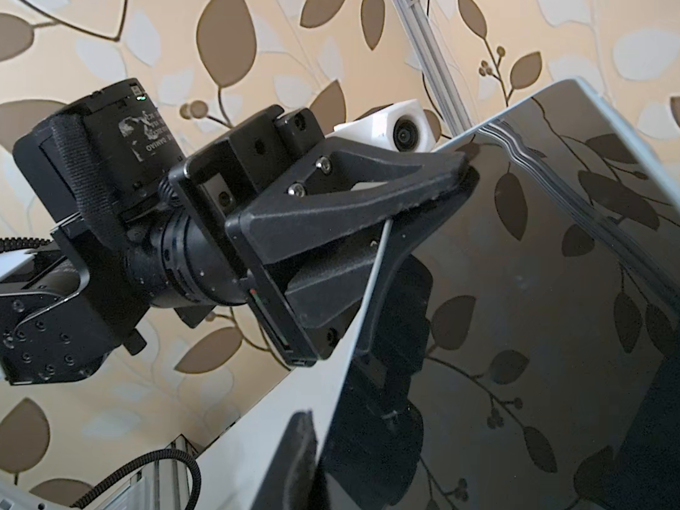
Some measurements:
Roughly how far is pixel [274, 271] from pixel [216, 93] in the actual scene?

550 mm

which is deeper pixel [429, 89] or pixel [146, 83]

pixel [429, 89]

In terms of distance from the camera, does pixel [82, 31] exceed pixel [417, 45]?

nope

